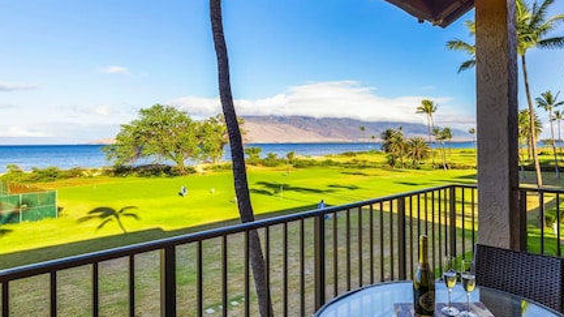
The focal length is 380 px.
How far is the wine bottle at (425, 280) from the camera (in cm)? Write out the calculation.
Edge pixels: (423, 235), (423, 316)
Physical size: about 29.9 cm
Apparent size = 316 - 235 = 81 px
Depth = focal length * physical size / apparent size = 380 * 29.9 / 81 = 140.3 cm
